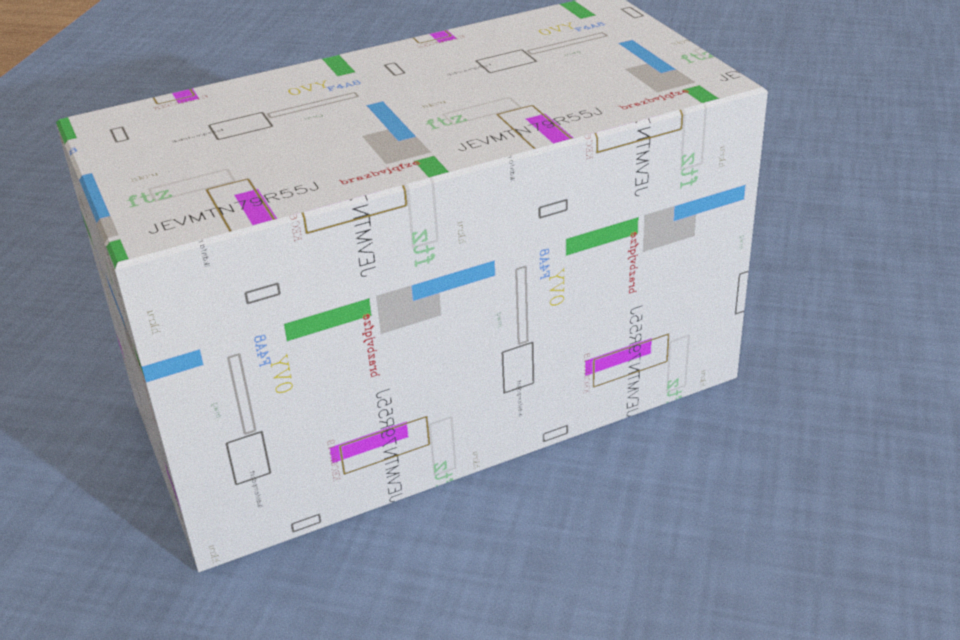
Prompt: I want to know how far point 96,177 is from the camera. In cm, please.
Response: 22.7 centimetres

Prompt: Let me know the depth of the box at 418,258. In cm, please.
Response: 22.9 centimetres

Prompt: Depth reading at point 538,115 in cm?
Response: 23.9 centimetres

